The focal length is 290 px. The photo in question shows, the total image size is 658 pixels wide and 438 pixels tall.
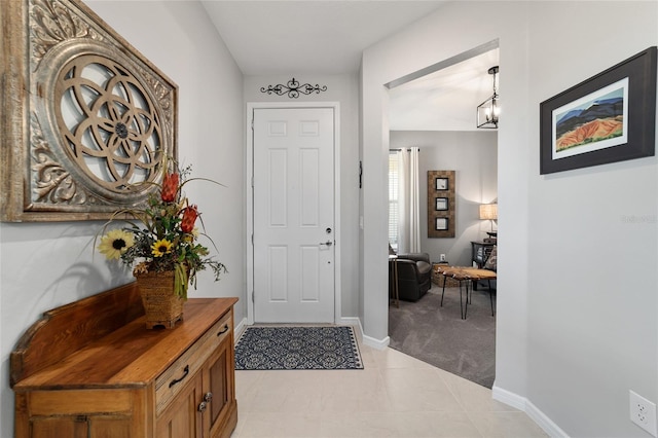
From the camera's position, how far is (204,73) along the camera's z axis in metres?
2.22

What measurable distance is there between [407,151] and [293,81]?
2818 millimetres

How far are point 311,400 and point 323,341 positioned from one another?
2.86 feet

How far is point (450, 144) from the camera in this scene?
17.8 ft

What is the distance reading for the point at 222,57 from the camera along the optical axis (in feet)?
8.52

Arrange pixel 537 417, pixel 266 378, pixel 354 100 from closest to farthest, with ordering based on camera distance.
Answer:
pixel 537 417 < pixel 266 378 < pixel 354 100

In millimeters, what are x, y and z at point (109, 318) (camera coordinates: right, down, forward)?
(-898, 406, 1195)

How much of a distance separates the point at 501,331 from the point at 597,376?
56 cm

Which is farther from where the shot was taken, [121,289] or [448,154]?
[448,154]

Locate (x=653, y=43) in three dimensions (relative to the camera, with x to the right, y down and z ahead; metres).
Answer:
(1.26, -0.68, 1.14)

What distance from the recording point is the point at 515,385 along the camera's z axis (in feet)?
6.04

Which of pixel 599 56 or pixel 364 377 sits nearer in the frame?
pixel 599 56

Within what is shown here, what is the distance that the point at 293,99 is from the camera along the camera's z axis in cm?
325

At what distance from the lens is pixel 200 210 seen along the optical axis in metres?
2.11

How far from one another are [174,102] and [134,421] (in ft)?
5.27

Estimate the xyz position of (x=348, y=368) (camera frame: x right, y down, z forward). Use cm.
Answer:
(15, 118, 231)

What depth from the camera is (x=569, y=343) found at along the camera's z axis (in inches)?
59.5

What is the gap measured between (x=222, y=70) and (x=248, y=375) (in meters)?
2.57

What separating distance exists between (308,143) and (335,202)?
71cm

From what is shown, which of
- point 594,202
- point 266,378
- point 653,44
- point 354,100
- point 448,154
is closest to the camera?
point 653,44

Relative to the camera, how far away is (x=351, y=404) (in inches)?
74.1

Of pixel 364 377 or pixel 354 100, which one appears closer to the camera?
pixel 364 377

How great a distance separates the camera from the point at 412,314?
3.55m
